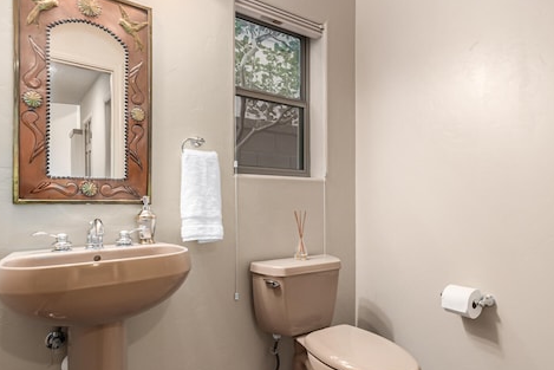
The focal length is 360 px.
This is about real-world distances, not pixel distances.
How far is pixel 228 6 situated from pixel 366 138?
3.37 ft

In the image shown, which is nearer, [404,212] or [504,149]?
[504,149]

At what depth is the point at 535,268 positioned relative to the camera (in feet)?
4.62

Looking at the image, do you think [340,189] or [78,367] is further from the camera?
[340,189]

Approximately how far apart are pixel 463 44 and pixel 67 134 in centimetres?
173

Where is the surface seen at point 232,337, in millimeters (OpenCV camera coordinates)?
(-213, 723, 1652)

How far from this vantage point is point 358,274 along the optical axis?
6.99 feet

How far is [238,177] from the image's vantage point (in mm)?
1712

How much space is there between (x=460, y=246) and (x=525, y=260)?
262mm

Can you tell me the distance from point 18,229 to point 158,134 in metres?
0.61

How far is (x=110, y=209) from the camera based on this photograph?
1368 mm

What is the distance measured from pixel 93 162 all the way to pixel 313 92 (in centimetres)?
128

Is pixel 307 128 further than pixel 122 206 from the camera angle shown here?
Yes

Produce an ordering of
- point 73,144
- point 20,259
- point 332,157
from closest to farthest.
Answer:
point 20,259 → point 73,144 → point 332,157

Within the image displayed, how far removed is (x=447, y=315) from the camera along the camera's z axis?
1674 mm

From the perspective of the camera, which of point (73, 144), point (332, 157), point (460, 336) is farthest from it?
point (332, 157)

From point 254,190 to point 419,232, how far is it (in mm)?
869

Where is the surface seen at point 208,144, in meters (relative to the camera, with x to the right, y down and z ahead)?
(-0.31, -0.18, 1.63)

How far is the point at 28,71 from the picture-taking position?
1.24 meters

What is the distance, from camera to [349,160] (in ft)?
7.04

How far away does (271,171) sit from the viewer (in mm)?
1948

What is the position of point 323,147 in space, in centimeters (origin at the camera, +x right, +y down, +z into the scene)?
(26, -21, 205)

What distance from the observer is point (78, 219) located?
1.30 meters
